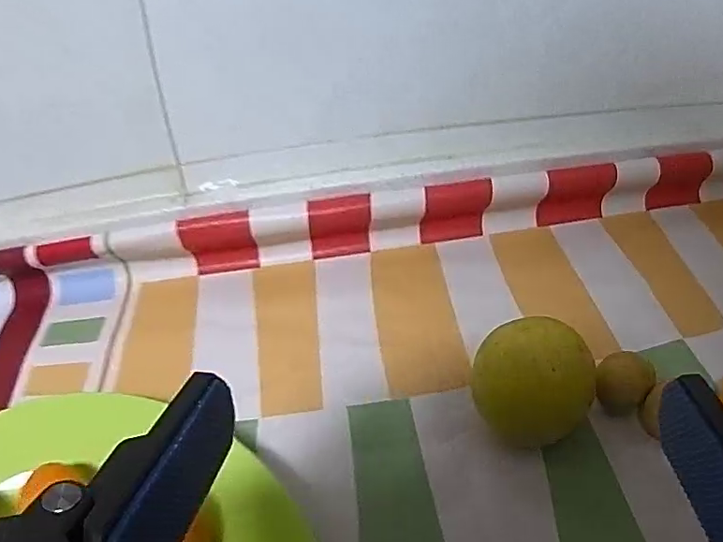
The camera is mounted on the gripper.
Q: What does the big yellow-green fruit at column 533, row 369 measure across (meters)?
A: 0.047
Q: Distance of the big yellow-green fruit at column 533, row 369 from the lens (meters)?
A: 0.203
